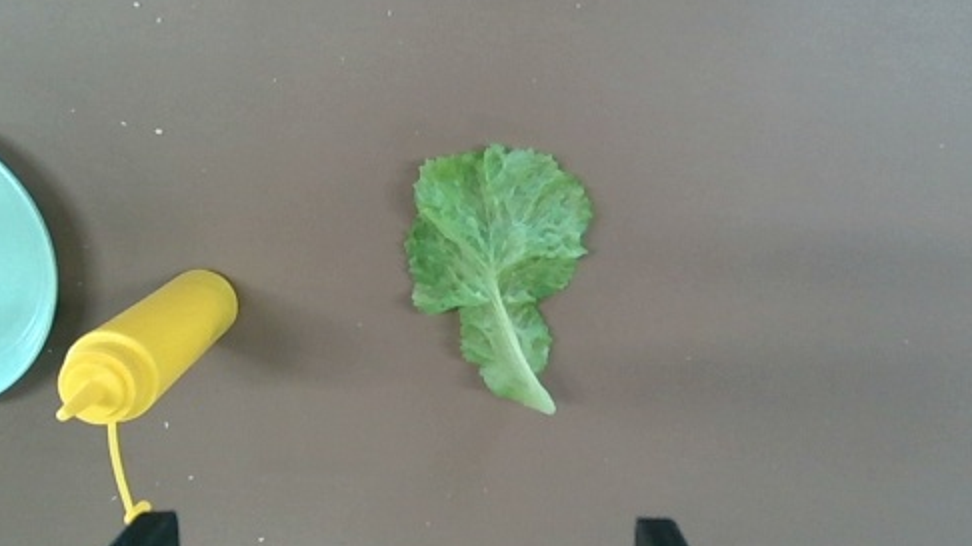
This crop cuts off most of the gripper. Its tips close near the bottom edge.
Please estimate the fingertips' distance from the green lettuce leaf at pixel (503, 215). Measure in centimeters.
=> 32.8
How far forward until the jaws are level with the yellow squeeze bottle at pixel (125, 365)? Measure in centimeters.
=> 20.5
side-to-side offset of the yellow squeeze bottle at pixel (125, 365) from fingertips
Measure in centimeters. Positive means left.
=> 14.9
